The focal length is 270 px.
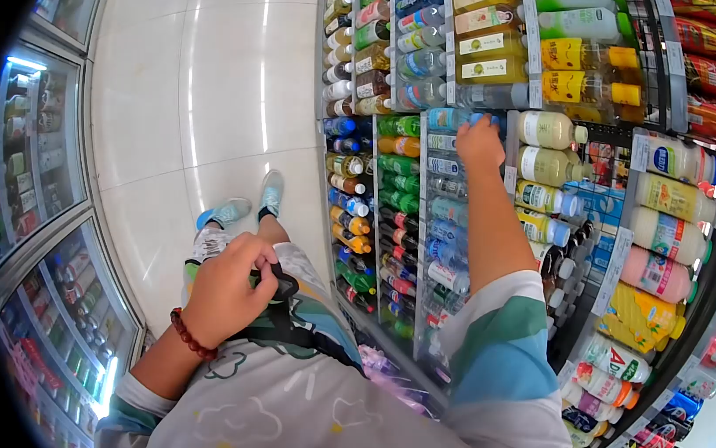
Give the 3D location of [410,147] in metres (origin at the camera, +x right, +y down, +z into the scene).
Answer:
(0.155, -0.231, 0.774)

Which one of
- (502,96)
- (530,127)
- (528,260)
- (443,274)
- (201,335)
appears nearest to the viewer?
(201,335)

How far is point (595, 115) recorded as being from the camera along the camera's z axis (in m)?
0.345

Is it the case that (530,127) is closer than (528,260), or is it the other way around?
(528,260)

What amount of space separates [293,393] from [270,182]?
3.688 feet

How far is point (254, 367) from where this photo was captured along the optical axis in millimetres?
256

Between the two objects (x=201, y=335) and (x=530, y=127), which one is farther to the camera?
(x=530, y=127)

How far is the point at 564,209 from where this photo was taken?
1.246ft

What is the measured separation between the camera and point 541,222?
42.1 cm

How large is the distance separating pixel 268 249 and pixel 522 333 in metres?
0.299

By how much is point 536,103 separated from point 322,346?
521 mm

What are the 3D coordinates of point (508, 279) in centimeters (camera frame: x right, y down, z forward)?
(17.7, 6.8, 28.0)

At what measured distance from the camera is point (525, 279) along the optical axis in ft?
0.888

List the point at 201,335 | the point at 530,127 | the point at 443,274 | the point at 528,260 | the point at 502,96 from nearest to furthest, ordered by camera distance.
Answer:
the point at 201,335
the point at 528,260
the point at 530,127
the point at 502,96
the point at 443,274

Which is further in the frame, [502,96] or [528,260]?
[502,96]

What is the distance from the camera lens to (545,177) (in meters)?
0.389

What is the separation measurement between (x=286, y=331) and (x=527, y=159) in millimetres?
488

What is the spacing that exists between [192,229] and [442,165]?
113.5 centimetres

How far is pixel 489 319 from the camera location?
263 mm

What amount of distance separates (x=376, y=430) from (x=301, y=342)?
0.152 metres

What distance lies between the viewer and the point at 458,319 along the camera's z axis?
0.319 metres

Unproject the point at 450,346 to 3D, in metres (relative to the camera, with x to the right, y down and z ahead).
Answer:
(0.121, 0.167, 0.322)

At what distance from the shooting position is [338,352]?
0.356m
